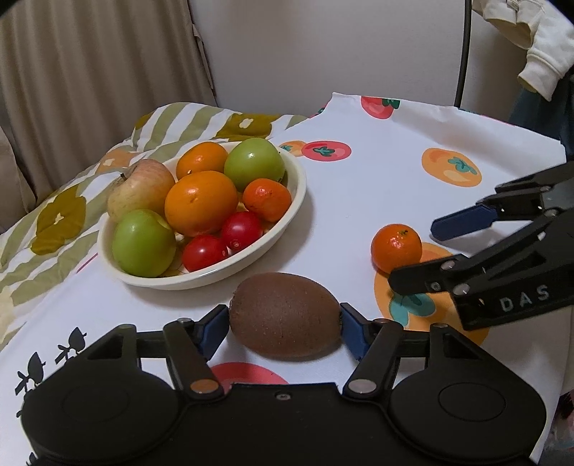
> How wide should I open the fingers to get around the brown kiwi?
5.9 centimeters
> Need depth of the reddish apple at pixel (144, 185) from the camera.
20.1 centimeters
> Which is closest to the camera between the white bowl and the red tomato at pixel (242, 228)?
the white bowl
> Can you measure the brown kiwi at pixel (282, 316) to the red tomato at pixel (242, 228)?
8.3 centimeters
